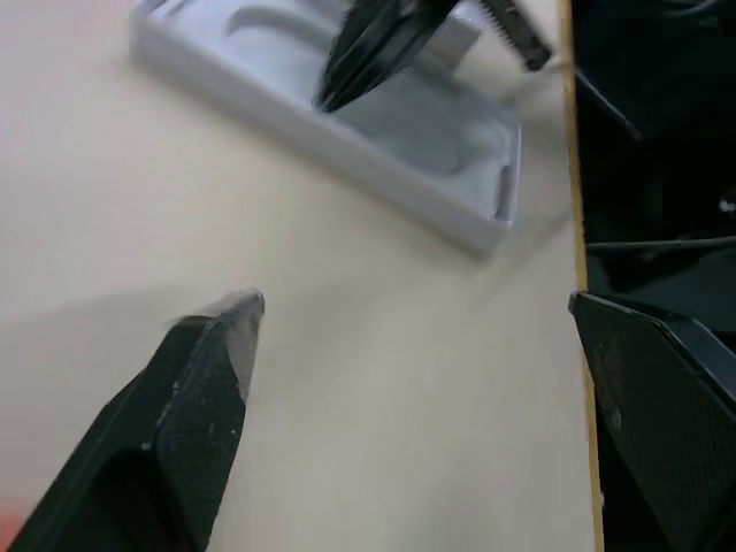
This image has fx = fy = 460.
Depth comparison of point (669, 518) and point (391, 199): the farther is point (391, 199).
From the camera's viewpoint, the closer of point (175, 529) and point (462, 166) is point (175, 529).
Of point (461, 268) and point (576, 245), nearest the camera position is point (461, 268).
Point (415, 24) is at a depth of 0.182 meters.
